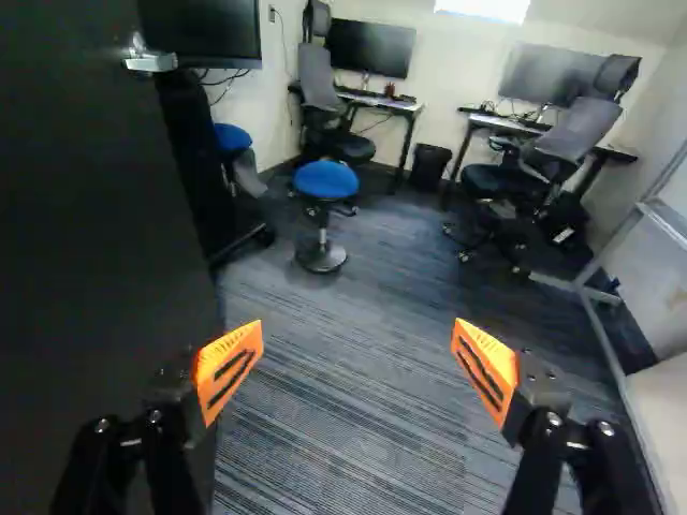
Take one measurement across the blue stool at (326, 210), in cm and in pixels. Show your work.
Physical span ≈ 58.6 cm
Edge pixels: (326, 161), (326, 273)
Apparent span = 273 − 161 = 112 px
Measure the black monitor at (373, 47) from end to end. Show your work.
Physical span ≈ 79.0 cm
Edge pixels: (326, 40), (410, 54)
Apparent span = √((410 − 326)² + (54 − 40)²) = 85 px
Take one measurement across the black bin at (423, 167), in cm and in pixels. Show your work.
Physical span ≈ 30.2 cm
Edge pixels: (413, 165), (443, 171)
Apparent span = √((443 − 413)² + (171 − 165)²) = 31 px
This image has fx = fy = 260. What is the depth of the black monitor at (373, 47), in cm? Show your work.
Depth = focal length × physical span ÷ apparent span = 260 × 79.0 ÷ 85 = 241.6 cm
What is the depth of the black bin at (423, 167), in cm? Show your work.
Depth = focal length × physical span ÷ apparent span = 260 × 30.2 ÷ 31 = 253.3 cm
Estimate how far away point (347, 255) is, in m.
1.678
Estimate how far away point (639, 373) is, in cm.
108.9
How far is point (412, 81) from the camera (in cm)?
239.8
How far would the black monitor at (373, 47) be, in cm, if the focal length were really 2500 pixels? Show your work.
Depth = focal length × physical span ÷ apparent span = 2500 × 79.0 ÷ 85 = 2323.5 cm
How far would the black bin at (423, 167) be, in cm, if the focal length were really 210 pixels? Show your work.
Depth = focal length × physical span ÷ apparent span = 210 × 30.2 ÷ 31 = 204.6 cm
